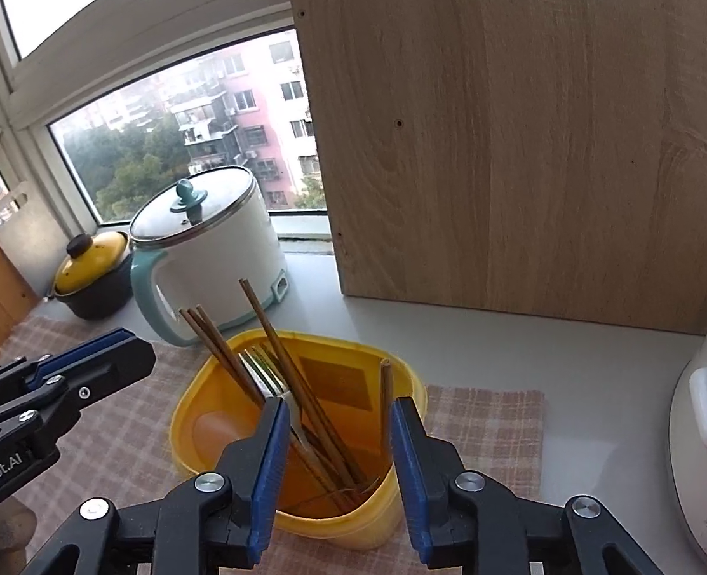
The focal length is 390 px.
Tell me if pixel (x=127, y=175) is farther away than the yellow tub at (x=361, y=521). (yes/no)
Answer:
yes
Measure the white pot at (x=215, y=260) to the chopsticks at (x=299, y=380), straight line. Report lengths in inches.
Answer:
About 8.3 in.
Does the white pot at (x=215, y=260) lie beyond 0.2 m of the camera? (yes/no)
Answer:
yes
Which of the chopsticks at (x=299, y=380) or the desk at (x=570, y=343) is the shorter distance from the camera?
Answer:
The chopsticks is closer to the camera.
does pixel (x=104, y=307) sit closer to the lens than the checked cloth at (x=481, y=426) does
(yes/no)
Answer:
no
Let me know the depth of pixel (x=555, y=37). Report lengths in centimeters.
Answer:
Pixel (x=555, y=37) sits about 24.3 cm away.
